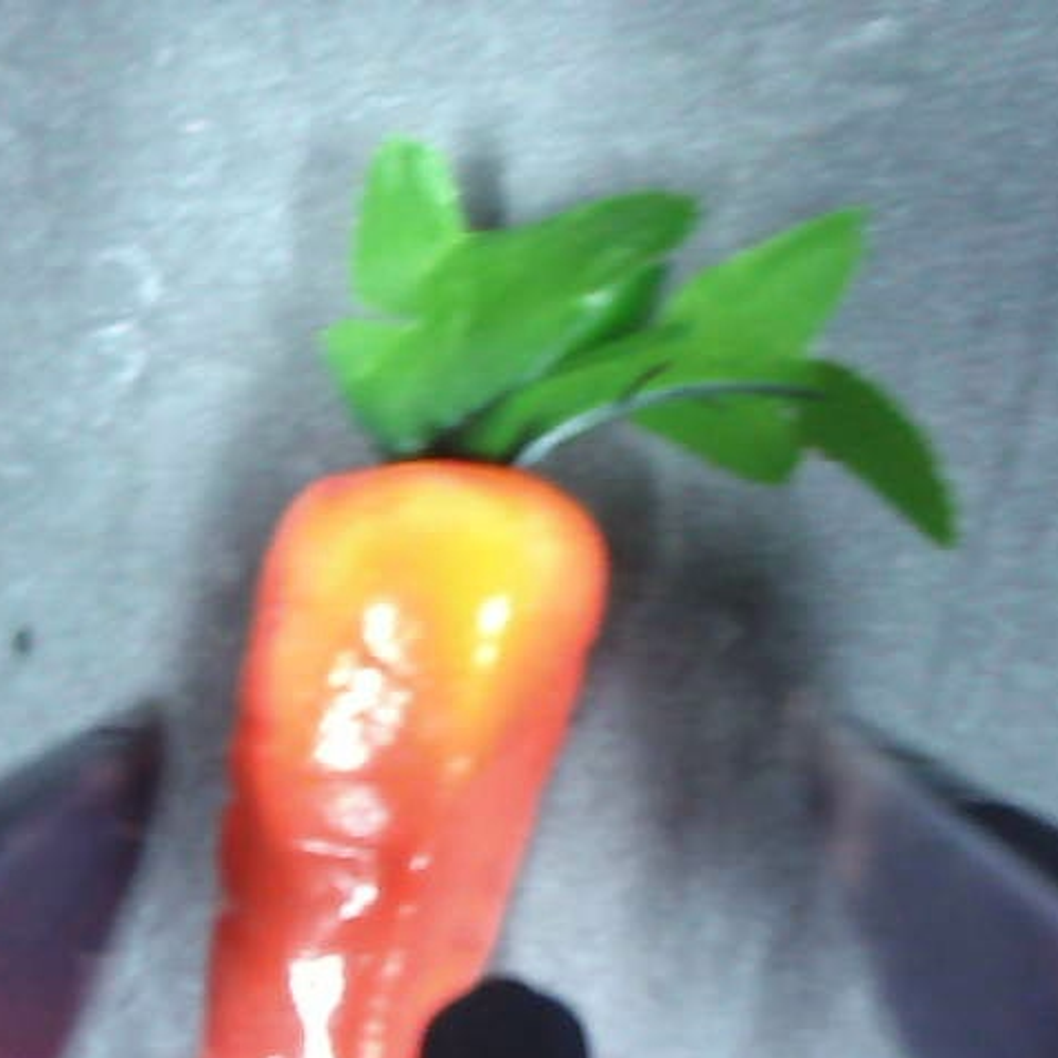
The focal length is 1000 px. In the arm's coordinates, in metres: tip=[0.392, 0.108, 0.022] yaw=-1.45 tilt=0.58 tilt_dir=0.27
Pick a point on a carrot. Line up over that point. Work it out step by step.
Carrot: pixel (404, 757)
Going straight down, the gripper lands at: (486, 722)
Gap right in the image ≈ -0.007 m
Gap up in the image ≈ -0.004 m
Image right, in the arm's axes = (cos(yaw), sin(yaw)) = (cos(-1.45), sin(-1.45)) = (0.121, -0.993)
Image up, in the arm's axes = (-sin(yaw), cos(yaw)) = (0.993, 0.121)
Move = gap right * image right + gap up * image up = -0.007 * (0.121, -0.993) + (-0.004) * (0.993, 0.121) = (-0.005, 0.006) m
Target = tip + move = (0.392, 0.108) + (-0.005, 0.006) = (0.387, 0.114) m
Distance to move = sqrt((-0.005)^2 + 0.006^2) = 0.008 m
Lined up before the move (within 0.02 m)? 0.008 < 0.02, so yes
